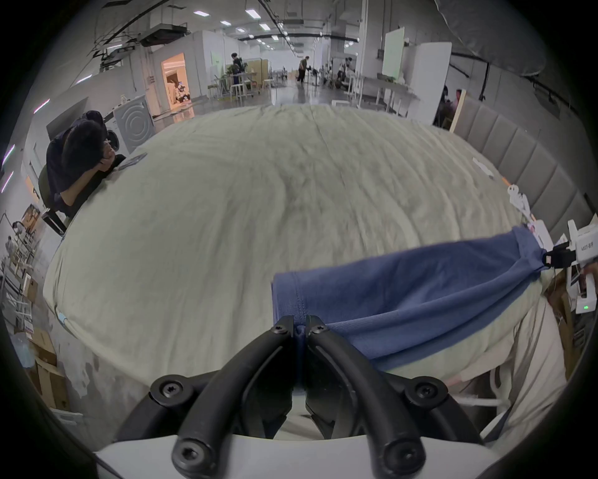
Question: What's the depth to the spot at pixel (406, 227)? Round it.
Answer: Roughly 23 centimeters.

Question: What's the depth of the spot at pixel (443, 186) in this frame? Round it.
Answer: The spot at pixel (443, 186) sits about 32 centimeters away.

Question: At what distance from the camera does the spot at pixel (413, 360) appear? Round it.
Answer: About 12 centimeters from the camera.

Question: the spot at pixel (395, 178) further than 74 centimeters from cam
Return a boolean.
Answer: false

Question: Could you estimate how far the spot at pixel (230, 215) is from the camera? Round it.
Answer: Looks like 24 centimeters.

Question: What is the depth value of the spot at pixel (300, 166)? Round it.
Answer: Around 32 centimeters.

